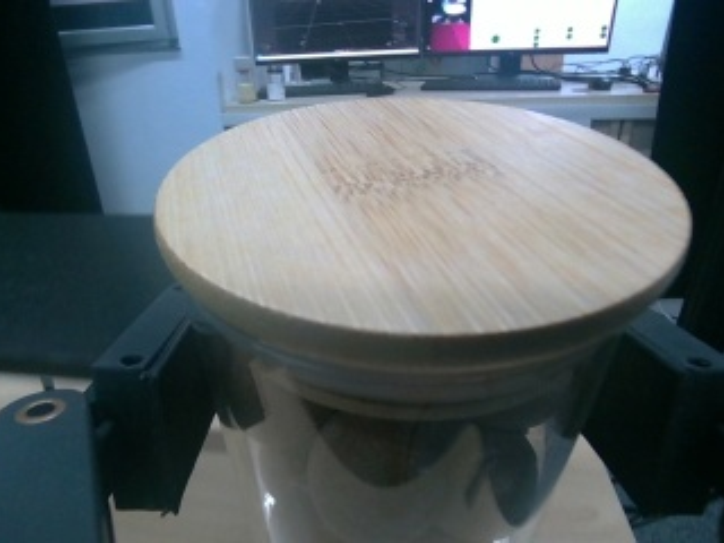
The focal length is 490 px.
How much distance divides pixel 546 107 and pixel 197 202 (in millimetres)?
1555

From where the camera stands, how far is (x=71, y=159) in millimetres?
1520

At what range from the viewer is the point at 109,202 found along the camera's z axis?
5.876ft

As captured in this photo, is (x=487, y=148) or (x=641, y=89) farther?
(x=641, y=89)

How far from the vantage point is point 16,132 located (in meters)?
1.458

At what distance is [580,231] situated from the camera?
6.2 cm

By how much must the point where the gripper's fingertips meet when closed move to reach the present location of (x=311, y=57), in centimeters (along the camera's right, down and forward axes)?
(-16.0, -65.6, 137.1)

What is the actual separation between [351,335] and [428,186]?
0.031m

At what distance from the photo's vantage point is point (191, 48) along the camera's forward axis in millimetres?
1524

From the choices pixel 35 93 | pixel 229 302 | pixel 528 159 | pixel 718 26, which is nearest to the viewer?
pixel 229 302

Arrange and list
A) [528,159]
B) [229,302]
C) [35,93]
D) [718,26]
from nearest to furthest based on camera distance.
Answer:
[229,302] → [528,159] → [718,26] → [35,93]

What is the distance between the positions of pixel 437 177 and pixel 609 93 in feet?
5.220

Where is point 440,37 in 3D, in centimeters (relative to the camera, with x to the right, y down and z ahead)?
(22.5, -68.0, 143.3)

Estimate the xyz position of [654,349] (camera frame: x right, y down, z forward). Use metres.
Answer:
(0.044, 0.012, 0.075)

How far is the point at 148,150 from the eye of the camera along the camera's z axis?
168.3 cm

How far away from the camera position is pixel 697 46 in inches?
44.61

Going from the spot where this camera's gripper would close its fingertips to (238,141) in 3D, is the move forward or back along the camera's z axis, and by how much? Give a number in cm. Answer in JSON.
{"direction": "back", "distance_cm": 2.7}

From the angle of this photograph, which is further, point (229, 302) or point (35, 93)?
point (35, 93)

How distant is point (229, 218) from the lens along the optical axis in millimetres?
64

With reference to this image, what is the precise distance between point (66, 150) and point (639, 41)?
177.3cm

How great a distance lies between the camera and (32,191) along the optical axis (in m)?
1.539

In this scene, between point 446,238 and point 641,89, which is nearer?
point 446,238

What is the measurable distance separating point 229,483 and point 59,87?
4.851ft

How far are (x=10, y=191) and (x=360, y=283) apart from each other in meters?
1.876

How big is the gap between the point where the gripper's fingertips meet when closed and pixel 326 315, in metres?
0.063

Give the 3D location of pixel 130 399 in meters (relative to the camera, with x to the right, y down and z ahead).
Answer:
(-0.033, 0.018, 0.067)

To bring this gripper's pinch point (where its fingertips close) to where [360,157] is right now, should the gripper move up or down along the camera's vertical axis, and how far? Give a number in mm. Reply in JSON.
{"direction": "up", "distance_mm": 25}
